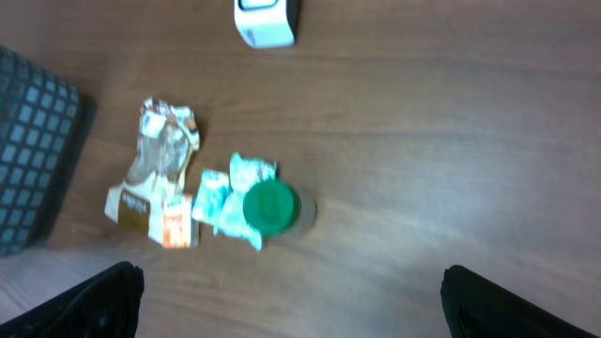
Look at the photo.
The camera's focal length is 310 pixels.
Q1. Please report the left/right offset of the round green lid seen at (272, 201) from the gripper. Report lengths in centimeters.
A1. left: 3

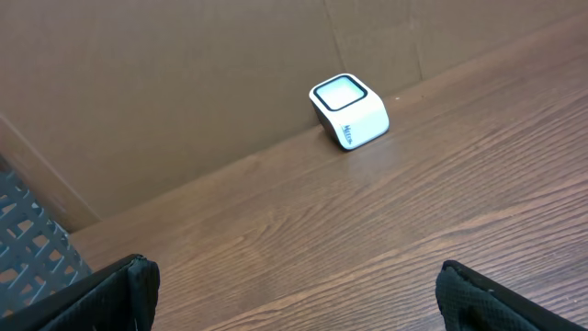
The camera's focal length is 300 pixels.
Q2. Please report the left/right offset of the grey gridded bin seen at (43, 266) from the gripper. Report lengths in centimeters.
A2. left: 24

